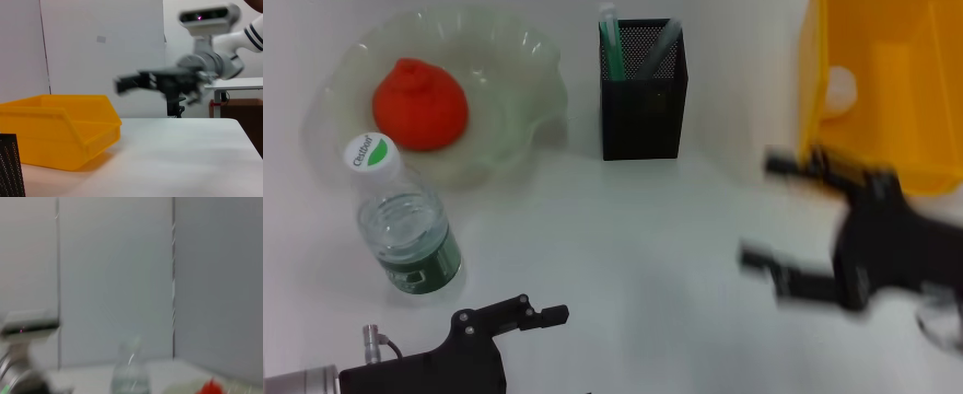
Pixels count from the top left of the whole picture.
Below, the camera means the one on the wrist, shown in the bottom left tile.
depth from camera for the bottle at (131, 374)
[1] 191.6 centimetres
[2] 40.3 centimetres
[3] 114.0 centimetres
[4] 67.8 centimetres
2

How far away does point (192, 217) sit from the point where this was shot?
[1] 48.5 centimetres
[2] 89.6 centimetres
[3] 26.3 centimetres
2

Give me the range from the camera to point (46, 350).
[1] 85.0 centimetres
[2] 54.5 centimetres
1

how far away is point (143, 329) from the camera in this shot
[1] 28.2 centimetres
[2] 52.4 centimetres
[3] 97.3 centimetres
3

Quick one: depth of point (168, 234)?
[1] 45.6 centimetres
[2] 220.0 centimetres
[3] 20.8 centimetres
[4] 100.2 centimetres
4

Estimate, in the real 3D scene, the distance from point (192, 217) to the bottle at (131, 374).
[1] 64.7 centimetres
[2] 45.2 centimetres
1

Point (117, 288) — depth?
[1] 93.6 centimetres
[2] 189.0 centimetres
1

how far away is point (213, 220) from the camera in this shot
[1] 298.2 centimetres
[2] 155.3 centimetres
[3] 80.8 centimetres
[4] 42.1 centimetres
3

